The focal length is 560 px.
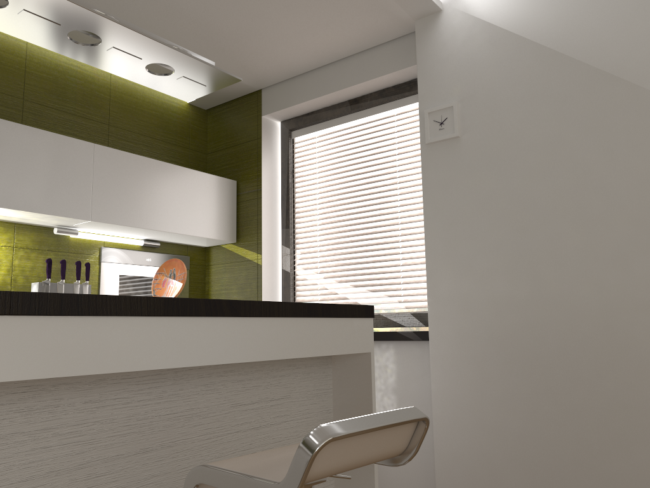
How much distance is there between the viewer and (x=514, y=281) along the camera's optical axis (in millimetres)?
2551

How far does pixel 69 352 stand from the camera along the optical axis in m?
1.34

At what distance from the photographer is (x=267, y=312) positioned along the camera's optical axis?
1.88 m

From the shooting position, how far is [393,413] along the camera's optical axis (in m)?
1.24

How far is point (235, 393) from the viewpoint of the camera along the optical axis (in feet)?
6.58

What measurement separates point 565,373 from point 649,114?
1122 millimetres

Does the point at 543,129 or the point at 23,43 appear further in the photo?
the point at 23,43

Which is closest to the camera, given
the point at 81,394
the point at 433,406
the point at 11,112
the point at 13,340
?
the point at 13,340

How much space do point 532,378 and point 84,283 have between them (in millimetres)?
2374

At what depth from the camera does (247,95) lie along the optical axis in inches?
156

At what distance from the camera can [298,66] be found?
3.53 m

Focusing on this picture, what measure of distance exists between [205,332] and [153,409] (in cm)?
31

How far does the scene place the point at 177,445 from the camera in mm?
1788

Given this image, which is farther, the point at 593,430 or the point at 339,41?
the point at 339,41

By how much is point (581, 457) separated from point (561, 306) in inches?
24.2

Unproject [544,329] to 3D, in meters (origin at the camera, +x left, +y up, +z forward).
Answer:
(-0.96, -0.37, 2.45)

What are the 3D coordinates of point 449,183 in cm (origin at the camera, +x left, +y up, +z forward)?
(-62, 30, 280)

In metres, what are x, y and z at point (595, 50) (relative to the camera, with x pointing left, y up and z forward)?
(-1.17, 0.84, 2.44)

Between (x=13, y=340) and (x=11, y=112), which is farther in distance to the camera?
(x=11, y=112)

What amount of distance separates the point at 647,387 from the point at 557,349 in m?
0.36

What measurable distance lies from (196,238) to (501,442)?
2.18 meters

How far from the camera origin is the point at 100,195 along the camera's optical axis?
10.1ft

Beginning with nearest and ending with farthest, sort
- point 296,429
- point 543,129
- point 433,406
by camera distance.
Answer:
1. point 296,429
2. point 543,129
3. point 433,406
